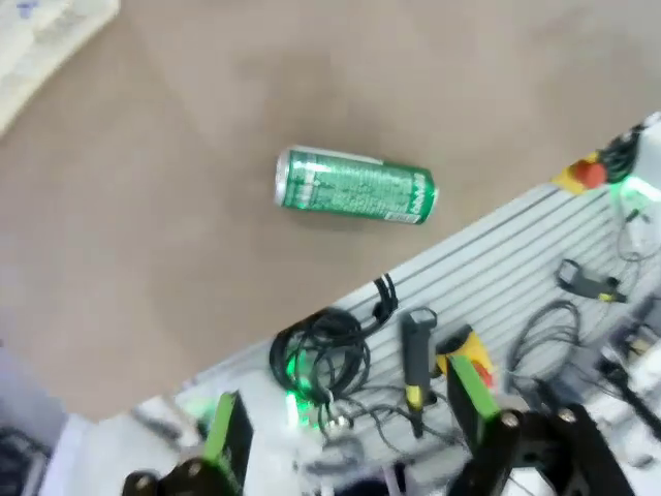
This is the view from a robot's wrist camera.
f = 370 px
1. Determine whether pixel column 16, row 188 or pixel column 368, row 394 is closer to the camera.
Pretty sure it's pixel column 16, row 188.
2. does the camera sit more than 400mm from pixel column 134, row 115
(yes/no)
No.
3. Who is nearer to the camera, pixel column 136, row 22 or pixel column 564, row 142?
Closer: pixel column 136, row 22
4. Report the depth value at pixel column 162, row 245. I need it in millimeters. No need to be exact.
That's 319mm.
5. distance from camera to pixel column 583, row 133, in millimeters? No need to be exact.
The camera is 352mm from pixel column 583, row 133.
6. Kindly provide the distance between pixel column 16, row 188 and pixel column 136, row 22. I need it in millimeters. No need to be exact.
Straight line: 189mm.
